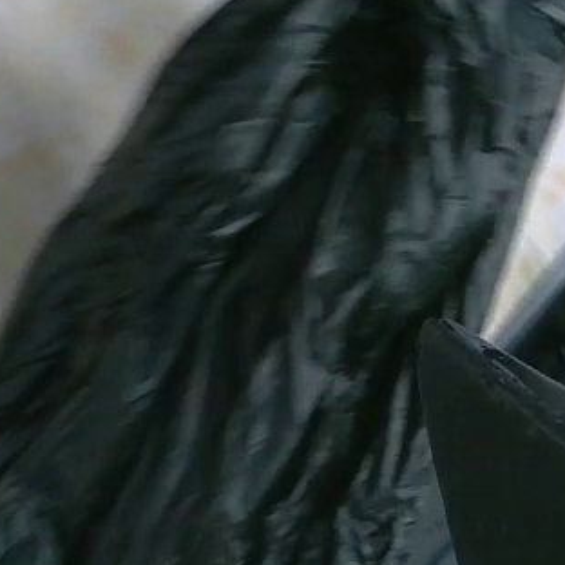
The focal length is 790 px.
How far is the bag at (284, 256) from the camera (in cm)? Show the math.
Actual size ~ 12.0 cm
Endpoints: (82, 194), (482, 317)
Apparent size = sqrt((482 - 82)**2 + (317 - 194)**2) = 418 px
Distance = focal length * actual size / apparent size = 790 * 12.0 / 418 = 22.7 cm
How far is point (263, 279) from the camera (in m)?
0.208
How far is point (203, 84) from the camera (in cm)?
20.4
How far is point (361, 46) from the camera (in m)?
0.196
